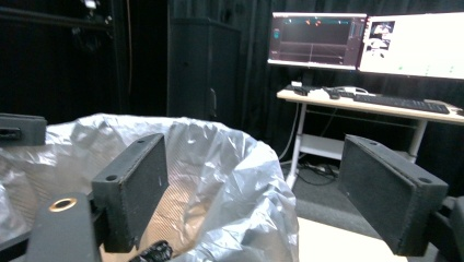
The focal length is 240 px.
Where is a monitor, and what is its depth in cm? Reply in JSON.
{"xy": [316, 39], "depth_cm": 160.0}
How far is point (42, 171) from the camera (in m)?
0.219
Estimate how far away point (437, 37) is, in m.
1.295
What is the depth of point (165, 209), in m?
0.287
